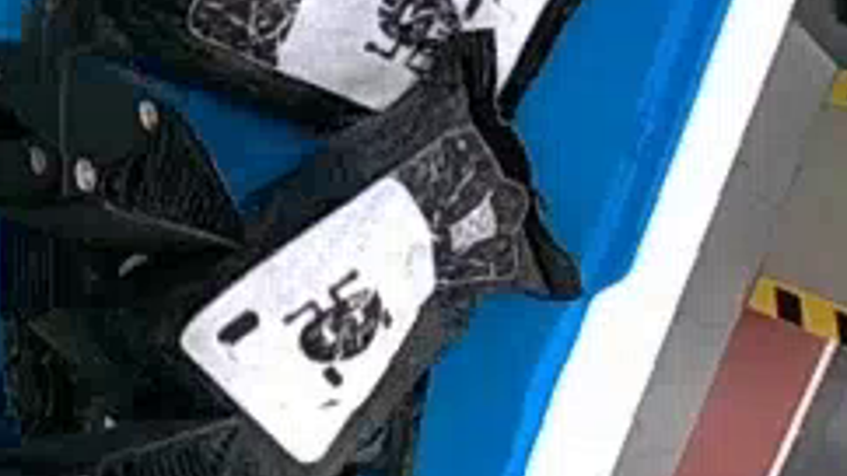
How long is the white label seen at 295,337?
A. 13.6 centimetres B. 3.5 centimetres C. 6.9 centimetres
C
